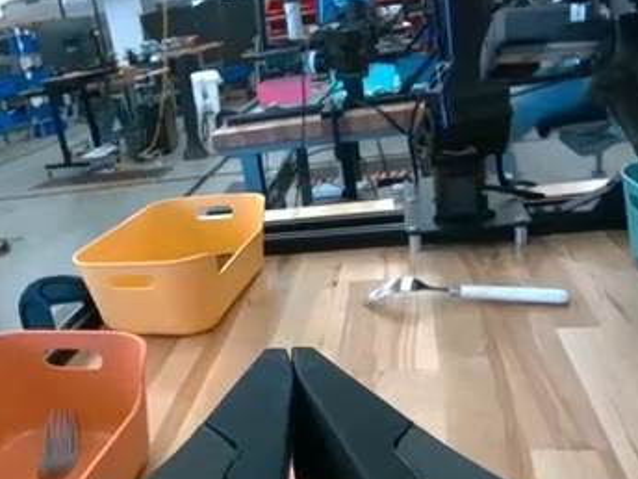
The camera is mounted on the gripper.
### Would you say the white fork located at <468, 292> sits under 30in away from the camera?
Yes.

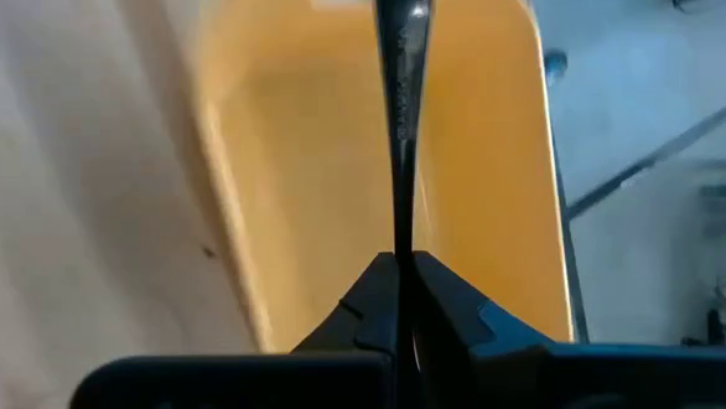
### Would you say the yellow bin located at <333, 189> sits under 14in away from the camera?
Yes.

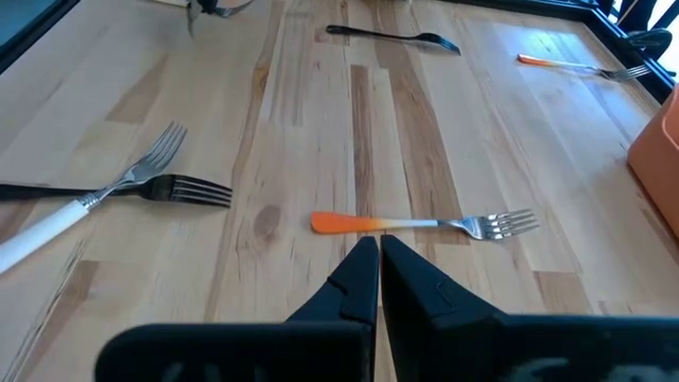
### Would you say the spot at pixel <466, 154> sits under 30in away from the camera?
Yes.

